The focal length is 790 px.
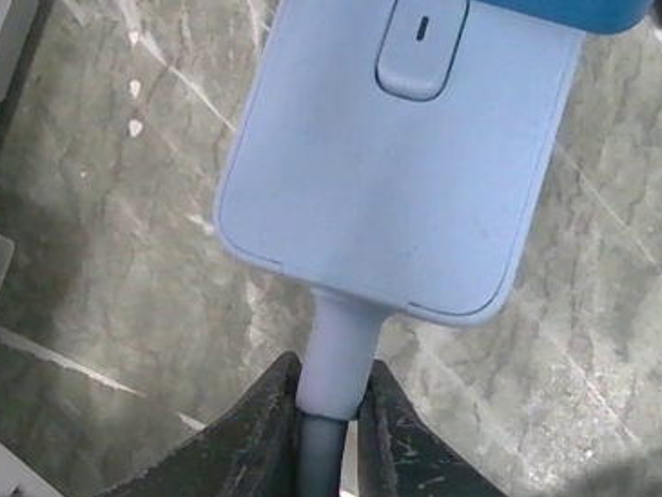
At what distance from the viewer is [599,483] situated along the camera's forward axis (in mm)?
223

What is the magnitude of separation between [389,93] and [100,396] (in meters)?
0.160

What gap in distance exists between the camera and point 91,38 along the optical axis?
217mm

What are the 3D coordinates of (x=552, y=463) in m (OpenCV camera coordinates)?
(0.064, 0.063, 0.223)

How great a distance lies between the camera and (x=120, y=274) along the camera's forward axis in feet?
0.732

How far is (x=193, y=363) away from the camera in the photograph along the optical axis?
22.5cm

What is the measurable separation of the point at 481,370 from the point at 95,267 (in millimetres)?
113

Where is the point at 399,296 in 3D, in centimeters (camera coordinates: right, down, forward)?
(0.9, 0.6, 10.2)

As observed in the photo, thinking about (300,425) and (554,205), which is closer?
(300,425)

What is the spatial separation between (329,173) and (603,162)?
0.134 m

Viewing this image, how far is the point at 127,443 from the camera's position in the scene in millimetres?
229

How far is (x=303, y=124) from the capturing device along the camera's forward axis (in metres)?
0.102

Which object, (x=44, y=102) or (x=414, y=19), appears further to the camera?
(x=44, y=102)

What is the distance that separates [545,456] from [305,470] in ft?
0.422

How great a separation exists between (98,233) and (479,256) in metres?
0.148

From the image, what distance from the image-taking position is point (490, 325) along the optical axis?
21.9 cm

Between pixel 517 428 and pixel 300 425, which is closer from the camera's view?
pixel 300 425

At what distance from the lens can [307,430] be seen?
115 mm

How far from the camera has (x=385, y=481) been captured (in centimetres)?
8.6

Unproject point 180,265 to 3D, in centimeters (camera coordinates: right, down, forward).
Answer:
(-4.2, 0.5, 22.2)

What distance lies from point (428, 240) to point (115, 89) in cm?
14.3
